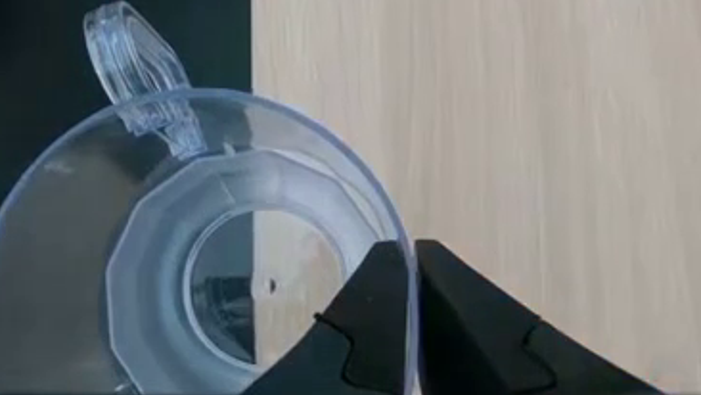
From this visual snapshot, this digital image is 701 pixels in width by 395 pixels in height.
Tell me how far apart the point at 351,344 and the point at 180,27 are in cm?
35.3

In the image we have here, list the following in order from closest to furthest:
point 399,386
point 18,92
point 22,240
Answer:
point 399,386, point 22,240, point 18,92

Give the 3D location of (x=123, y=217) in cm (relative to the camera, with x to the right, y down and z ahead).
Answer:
(-4.9, 0.4, 13.3)

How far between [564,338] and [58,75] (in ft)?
1.236

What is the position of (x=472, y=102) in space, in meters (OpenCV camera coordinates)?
(0.046, -0.036, 0.234)

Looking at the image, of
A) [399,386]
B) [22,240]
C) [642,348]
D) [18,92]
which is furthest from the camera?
[18,92]

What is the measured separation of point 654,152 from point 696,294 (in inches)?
2.10

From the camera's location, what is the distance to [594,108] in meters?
0.235

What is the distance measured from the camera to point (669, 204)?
9.07 inches

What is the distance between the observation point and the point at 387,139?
23.0cm

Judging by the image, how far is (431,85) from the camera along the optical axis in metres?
0.234

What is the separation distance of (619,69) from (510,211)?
0.073 m

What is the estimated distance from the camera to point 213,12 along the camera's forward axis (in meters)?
0.385

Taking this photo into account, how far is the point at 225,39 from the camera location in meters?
0.382

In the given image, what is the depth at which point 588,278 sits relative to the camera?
0.225m

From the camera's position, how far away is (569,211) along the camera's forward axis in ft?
0.749

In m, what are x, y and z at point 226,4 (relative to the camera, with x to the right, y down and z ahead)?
(-0.079, -0.123, 0.386)

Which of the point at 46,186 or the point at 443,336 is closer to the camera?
the point at 443,336

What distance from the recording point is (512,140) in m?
0.232

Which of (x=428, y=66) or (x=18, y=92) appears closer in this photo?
(x=428, y=66)

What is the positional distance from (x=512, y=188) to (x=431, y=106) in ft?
0.140

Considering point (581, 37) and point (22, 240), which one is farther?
point (581, 37)

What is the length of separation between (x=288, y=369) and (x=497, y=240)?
172mm
